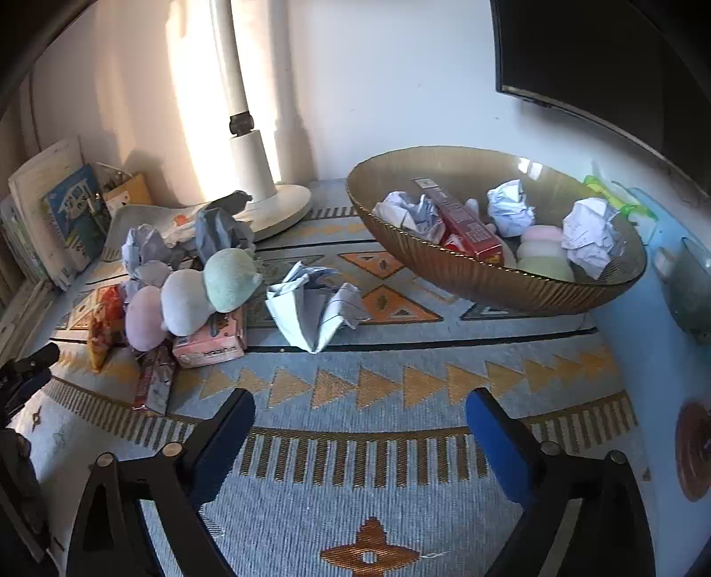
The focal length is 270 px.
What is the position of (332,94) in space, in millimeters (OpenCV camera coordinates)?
(-36, -303, 286)

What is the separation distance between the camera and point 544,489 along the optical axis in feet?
0.154

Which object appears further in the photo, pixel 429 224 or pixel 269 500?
pixel 429 224

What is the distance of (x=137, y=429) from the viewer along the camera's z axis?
136mm

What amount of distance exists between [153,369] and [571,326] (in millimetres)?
309

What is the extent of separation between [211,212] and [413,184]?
20.3 cm

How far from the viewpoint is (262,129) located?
0.324 metres

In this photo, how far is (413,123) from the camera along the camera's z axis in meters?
0.311

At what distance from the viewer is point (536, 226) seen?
0.213 meters

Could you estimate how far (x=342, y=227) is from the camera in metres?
0.282

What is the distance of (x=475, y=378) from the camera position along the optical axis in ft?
0.491

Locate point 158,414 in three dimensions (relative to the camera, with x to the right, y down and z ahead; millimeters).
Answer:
(-138, 68, 143)

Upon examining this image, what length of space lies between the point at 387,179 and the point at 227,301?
0.189 m

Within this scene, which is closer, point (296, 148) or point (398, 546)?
point (398, 546)

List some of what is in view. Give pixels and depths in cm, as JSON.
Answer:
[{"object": "patterned rug", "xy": [400, 382], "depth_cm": 15.4}, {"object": "crumpled sheet", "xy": [316, 306], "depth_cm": 16.2}, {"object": "ribbed amber bowl", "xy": [485, 275], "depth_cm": 12.4}, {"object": "red box", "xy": [462, 227], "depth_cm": 17.7}]

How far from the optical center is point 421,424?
0.444 ft

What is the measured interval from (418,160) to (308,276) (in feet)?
0.670

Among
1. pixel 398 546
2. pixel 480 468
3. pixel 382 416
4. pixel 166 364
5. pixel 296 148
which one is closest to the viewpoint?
pixel 398 546
